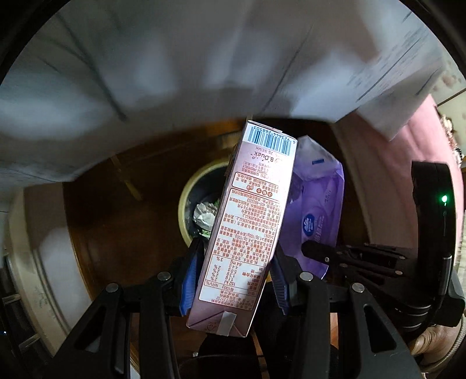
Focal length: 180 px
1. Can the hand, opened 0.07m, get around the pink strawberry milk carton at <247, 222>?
Yes
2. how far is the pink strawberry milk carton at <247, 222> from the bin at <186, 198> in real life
I get 26.5cm.
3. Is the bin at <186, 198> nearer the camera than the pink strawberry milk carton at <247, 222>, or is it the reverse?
The pink strawberry milk carton is the nearer one.
